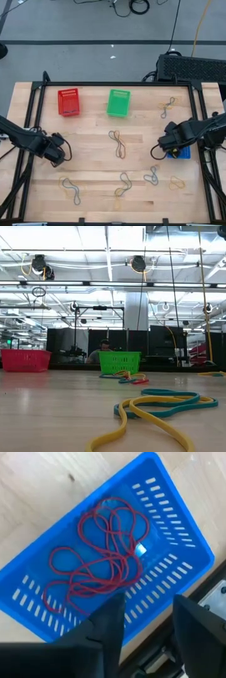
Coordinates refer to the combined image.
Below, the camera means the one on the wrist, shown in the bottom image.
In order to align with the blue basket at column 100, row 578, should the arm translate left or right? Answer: left
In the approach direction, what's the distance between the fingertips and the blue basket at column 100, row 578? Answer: 9.9 cm
